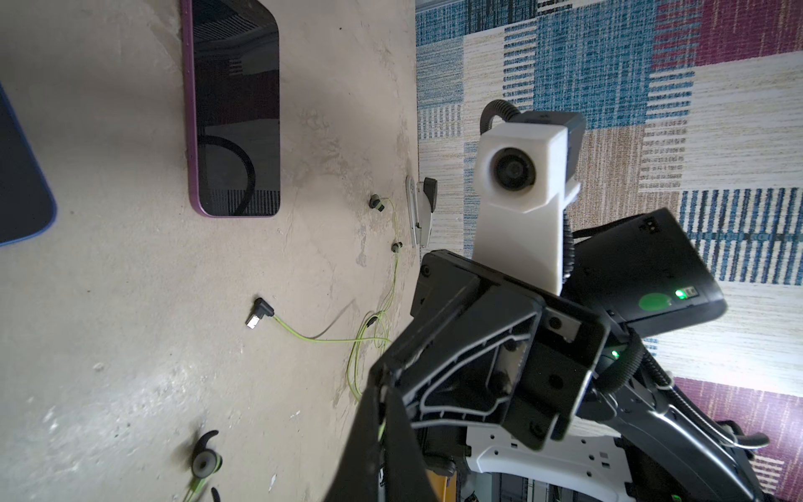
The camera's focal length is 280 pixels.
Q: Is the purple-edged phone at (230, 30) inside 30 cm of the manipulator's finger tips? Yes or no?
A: Yes
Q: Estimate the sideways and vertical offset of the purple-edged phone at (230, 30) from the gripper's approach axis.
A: Left 10.5 cm, then up 12.2 cm
